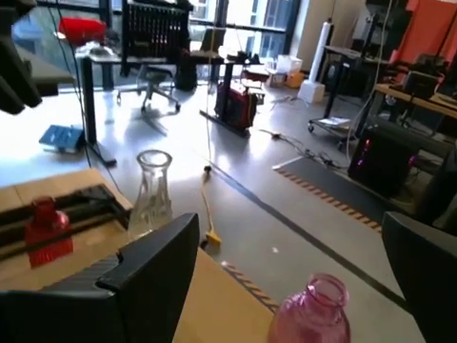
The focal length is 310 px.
Q1. how much distance between gripper fingers and the pink vase at (x=309, y=320)
(in mm) Return JSON.
A1. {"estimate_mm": 138}

